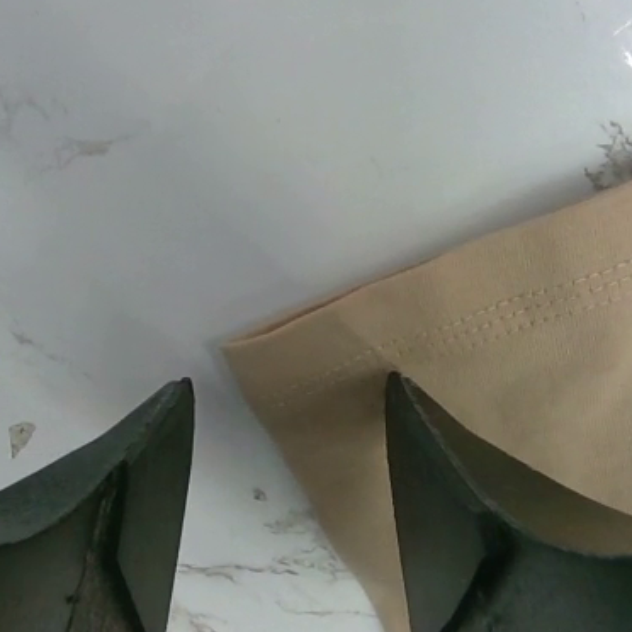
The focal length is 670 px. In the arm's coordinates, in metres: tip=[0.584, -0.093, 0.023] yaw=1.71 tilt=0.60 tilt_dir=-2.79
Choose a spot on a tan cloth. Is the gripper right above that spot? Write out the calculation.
Tan cloth: at (629, 340)
Spot straight below the gripper: (289, 384)
Error right in the image ≈ 0.074 m
Error up in the image ≈ 0.013 m
Image right, in the arm's axes = (cos(yaw), sin(yaw)) = (cos(1.71), sin(1.71)) = (-0.139, 0.990)
Image up, in the arm's axes = (-sin(yaw), cos(yaw)) = (-0.990, -0.139)
Move = error right × image right + error up × image up = 0.074 × (-0.139, 0.990) + 0.013 × (-0.990, -0.139) = (-0.023, 0.071) m
Goal = tip + move = (0.584, -0.093) + (-0.023, 0.071) = (0.561, -0.022) m
Distance to move = √((-0.023)² + 0.071²) = 0.075 m
Lined up (within 0.02 m)? 0.075 ≥ 0.02, so no
